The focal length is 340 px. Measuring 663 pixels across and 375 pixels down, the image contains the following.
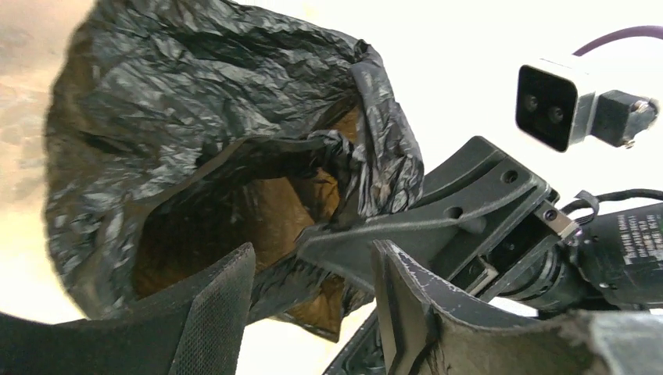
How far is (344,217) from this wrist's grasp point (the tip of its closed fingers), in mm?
30

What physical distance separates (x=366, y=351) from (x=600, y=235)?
426 millimetres

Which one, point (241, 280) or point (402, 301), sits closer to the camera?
point (402, 301)

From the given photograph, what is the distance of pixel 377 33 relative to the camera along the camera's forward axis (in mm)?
680

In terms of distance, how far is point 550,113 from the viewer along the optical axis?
0.179 meters

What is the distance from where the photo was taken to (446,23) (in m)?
0.608

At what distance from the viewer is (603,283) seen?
203mm

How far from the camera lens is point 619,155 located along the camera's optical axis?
54.5 centimetres

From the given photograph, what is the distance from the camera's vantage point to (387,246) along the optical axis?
144 mm

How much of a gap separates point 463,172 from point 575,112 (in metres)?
0.060

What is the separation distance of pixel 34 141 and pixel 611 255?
474mm

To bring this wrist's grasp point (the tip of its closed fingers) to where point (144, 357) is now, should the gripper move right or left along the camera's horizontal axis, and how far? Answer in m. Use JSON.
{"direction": "left", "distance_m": 0.026}

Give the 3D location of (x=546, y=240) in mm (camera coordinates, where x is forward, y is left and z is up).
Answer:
(169, -107, -25)

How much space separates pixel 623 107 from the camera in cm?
15.3

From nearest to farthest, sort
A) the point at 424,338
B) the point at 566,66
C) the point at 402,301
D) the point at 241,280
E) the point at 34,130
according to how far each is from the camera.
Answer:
the point at 424,338 → the point at 402,301 → the point at 241,280 → the point at 566,66 → the point at 34,130

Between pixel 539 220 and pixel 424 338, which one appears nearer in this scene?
pixel 424 338

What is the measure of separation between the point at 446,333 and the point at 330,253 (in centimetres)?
11.4

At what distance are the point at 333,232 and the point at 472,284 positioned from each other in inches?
3.16

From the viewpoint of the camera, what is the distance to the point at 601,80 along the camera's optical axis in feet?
0.515

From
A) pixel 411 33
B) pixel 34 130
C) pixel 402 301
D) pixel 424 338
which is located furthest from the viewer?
pixel 411 33

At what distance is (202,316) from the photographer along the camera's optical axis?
3.32 inches

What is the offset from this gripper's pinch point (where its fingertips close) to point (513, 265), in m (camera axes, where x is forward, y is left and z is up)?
(0.028, -0.101, -0.015)

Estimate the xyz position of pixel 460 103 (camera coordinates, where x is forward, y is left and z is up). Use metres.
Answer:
(0.642, -0.236, 0.167)

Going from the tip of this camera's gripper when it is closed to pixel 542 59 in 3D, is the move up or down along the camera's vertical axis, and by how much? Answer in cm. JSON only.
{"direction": "up", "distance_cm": 9.5}

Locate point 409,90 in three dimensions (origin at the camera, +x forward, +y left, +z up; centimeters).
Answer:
(68.6, -14.8, 20.5)

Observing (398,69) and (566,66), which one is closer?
(566,66)

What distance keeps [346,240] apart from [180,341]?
106mm
